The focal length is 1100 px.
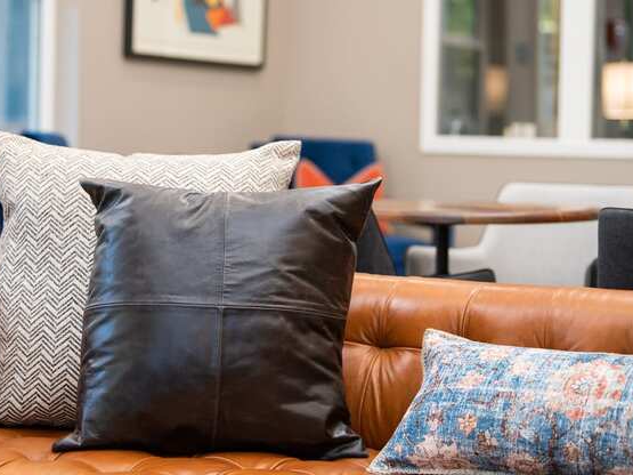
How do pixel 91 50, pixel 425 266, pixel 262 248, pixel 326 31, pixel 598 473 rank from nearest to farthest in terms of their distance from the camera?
1. pixel 598 473
2. pixel 262 248
3. pixel 425 266
4. pixel 91 50
5. pixel 326 31

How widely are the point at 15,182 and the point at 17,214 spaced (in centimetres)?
7

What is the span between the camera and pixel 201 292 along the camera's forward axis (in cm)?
187

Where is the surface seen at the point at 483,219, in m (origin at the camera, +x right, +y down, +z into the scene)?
(0.49, -0.05, 3.23)

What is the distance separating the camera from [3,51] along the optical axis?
4952 millimetres

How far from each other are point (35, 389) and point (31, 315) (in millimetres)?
137

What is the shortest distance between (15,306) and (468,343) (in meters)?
0.86

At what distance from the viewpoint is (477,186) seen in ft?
19.2

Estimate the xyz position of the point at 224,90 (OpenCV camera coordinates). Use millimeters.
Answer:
(-504, -800, 6006)

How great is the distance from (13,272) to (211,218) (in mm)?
429

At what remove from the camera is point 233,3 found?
19.6ft

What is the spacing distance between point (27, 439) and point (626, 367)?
1056mm

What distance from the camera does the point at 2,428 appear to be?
205cm

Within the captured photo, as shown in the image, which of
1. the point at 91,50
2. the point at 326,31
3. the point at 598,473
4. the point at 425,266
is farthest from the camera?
the point at 326,31

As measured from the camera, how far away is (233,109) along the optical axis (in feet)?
20.0

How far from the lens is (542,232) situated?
14.4 ft

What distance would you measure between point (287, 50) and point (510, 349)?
489 cm

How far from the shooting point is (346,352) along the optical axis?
81.2 inches

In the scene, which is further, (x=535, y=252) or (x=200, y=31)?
(x=200, y=31)

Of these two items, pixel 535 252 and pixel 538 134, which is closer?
pixel 535 252

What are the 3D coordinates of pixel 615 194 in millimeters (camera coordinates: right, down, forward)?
(1116, -160, 4127)

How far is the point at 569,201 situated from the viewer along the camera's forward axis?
4.23 m

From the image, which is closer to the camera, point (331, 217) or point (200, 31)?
point (331, 217)
